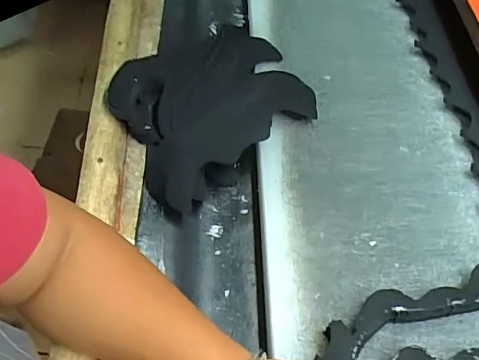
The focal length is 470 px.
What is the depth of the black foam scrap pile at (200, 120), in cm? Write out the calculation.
Edge pixels: (147, 187), (312, 90)
True size ≈ 24.5 cm
Size in the image = √((312 − 147)² + (187 − 90)²) = 191 px
Distance = focal length × true size ÷ size in the image = 470 × 24.5 ÷ 191 = 60.3 cm
